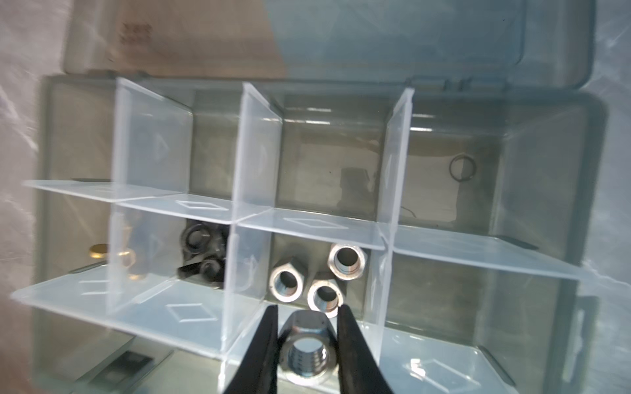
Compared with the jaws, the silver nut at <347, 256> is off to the right.
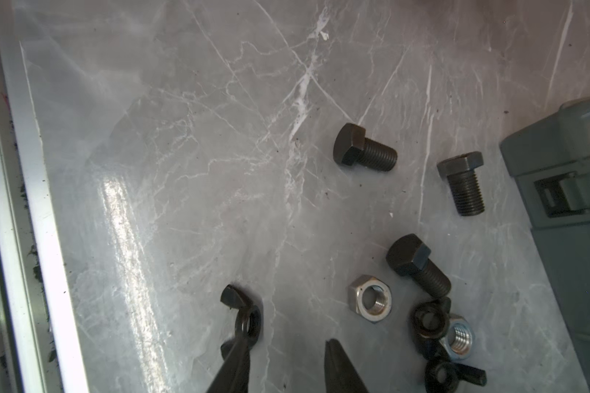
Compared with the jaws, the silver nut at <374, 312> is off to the right.
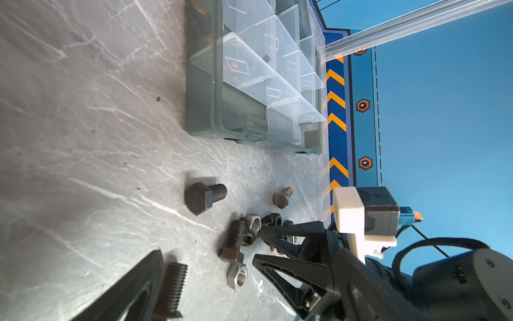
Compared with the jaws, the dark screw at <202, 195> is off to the left.
